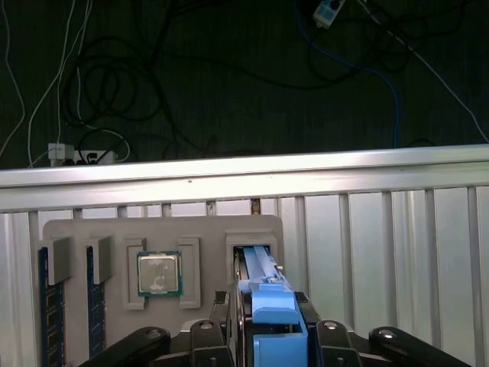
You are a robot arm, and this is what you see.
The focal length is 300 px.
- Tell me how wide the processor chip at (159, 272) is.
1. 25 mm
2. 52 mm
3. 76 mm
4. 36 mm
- 4
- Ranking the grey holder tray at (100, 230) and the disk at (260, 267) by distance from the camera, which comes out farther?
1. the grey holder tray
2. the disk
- 1
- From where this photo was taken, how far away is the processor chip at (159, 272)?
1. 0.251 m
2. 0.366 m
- 1
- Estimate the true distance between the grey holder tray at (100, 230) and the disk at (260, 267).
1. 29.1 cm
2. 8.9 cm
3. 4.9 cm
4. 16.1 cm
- 4
